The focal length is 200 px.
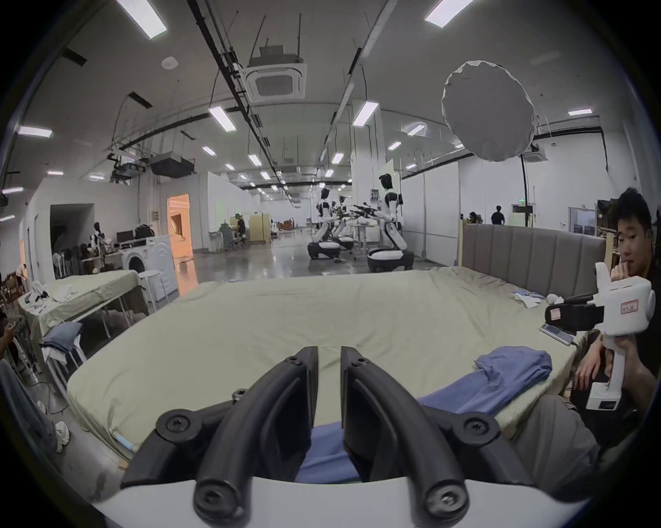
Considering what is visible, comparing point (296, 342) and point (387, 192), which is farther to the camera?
point (387, 192)

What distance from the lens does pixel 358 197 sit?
6316mm

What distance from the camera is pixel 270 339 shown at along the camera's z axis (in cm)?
55.5

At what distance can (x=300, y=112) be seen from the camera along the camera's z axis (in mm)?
5838

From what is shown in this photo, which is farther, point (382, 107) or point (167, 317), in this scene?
point (382, 107)

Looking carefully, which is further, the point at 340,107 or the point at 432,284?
the point at 340,107

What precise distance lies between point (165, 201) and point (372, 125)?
8414 millimetres

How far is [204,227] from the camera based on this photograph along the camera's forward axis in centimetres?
626.8

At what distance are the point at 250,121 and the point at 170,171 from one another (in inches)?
142.58

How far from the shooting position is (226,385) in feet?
1.150

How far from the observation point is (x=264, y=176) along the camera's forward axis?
7.747 meters

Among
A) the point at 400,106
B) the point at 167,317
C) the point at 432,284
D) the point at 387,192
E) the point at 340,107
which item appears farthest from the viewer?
the point at 400,106

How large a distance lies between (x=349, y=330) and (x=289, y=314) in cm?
26.0

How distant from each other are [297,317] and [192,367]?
40.8cm

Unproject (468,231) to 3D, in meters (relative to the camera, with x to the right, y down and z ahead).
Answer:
(1.057, -0.259, 1.250)

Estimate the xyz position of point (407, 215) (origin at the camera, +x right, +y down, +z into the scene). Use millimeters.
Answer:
(1782, -1165, 4253)

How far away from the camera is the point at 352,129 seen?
19.052 feet

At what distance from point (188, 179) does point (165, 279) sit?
19.603 ft

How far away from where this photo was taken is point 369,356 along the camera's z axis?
463 mm

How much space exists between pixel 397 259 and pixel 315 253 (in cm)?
196.3

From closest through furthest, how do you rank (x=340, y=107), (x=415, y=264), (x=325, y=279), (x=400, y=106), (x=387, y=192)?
(x=325, y=279) < (x=387, y=192) < (x=415, y=264) < (x=340, y=107) < (x=400, y=106)

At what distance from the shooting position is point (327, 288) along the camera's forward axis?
102.7cm

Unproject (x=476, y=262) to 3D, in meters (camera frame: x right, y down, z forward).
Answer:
(1.070, -0.015, 1.178)
